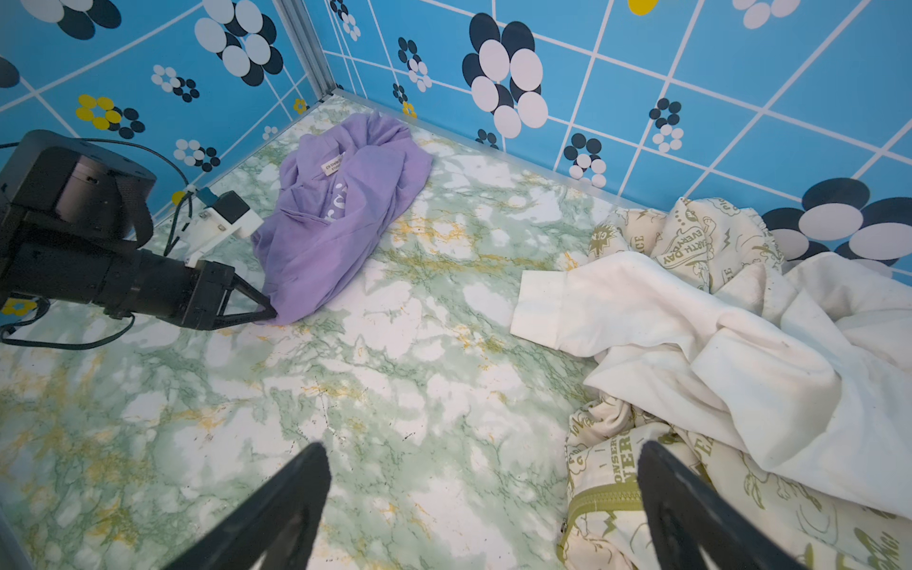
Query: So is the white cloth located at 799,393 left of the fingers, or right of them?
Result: right
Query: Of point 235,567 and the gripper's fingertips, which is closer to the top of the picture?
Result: the gripper's fingertips
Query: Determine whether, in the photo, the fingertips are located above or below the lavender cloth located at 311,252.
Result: below
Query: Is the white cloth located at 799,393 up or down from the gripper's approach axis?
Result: down
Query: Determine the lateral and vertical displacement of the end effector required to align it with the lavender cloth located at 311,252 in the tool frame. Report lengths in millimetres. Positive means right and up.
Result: (-220, -77)
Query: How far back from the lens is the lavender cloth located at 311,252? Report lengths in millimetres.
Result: 425
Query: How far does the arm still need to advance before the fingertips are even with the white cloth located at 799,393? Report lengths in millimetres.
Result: 114
